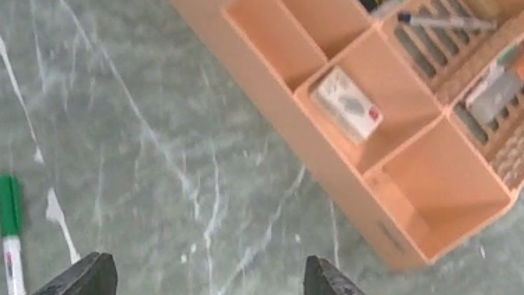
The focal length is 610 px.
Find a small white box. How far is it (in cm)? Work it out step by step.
Pixel: (341, 99)
Opposite edges: (322, 79), (372, 131)
Size in the image = √((372 − 322)² + (131 − 79)²) = 72 px
Physical size ≈ 5.6 cm
Depth = focal length × physical size / size in the image = 610 × 5.6 / 72 = 47.4 cm
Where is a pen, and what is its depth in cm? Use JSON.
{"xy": [7, 185], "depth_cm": 37.2}
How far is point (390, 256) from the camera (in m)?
0.47
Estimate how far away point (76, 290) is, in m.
0.11
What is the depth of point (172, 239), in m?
0.42
